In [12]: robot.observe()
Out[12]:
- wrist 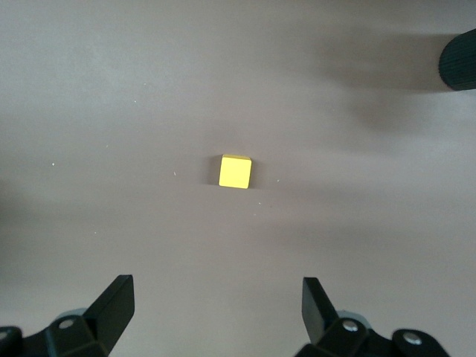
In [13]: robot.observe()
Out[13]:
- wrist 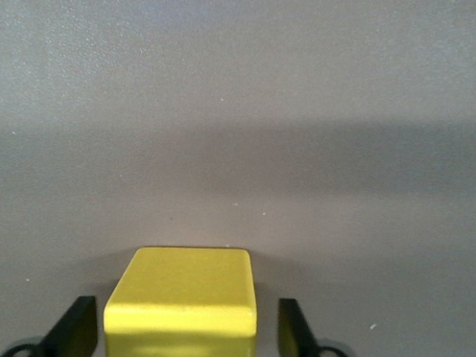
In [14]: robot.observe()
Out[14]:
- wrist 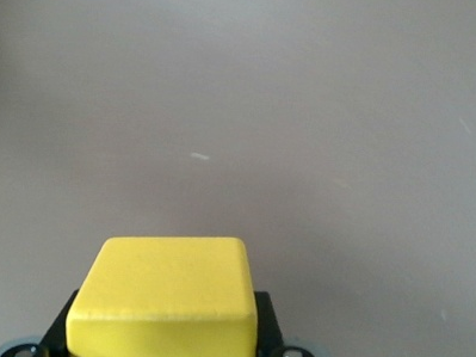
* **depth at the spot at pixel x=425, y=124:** 34.2 cm.
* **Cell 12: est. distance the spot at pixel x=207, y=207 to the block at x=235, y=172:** 10.4 cm.
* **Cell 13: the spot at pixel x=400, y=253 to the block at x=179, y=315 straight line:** 10.3 cm.
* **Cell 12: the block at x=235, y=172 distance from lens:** 48.6 cm.
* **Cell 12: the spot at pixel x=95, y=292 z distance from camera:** 57.6 cm.
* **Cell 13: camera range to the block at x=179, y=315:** 11.8 cm.
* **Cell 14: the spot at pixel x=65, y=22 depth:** 33.2 cm.
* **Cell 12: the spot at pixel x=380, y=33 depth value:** 49.2 cm.
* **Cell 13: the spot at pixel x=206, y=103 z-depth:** 14.9 cm.
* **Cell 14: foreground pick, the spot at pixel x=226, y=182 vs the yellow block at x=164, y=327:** The yellow block at x=164, y=327.
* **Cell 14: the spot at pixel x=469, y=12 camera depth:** 32.5 cm.
